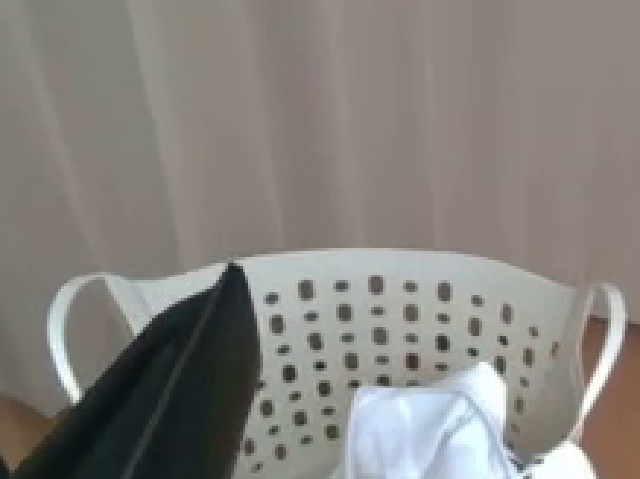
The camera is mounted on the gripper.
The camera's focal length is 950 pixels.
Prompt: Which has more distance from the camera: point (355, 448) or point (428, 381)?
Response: point (428, 381)

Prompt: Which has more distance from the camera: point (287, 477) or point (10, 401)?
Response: point (10, 401)

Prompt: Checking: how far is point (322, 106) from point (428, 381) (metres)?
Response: about 0.310 metres

